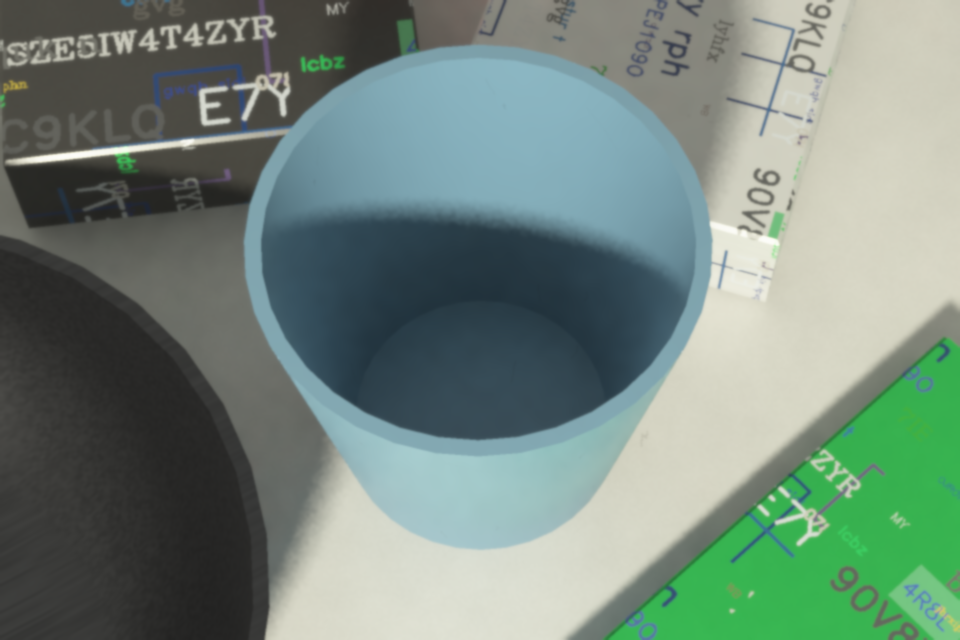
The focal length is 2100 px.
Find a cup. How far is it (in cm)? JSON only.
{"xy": [479, 282], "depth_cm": 45.1}
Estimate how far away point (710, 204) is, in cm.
44.0
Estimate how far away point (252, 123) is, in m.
0.45
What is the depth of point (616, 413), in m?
0.36
